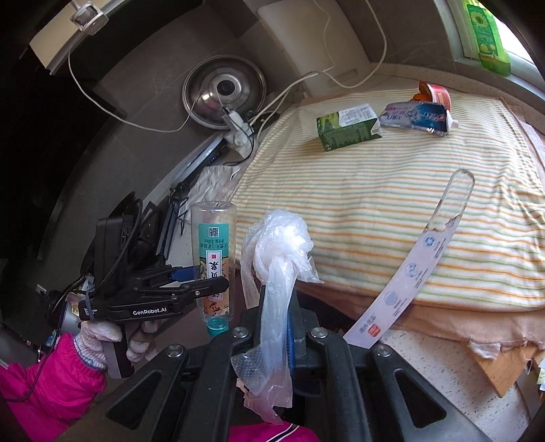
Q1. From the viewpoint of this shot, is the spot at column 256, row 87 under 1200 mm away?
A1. yes

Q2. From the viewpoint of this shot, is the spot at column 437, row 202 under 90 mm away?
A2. no

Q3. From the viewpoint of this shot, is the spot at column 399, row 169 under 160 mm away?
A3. no

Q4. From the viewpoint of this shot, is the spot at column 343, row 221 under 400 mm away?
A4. yes

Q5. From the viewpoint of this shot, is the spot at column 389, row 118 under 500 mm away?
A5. yes

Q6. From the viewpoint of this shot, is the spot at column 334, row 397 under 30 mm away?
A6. no

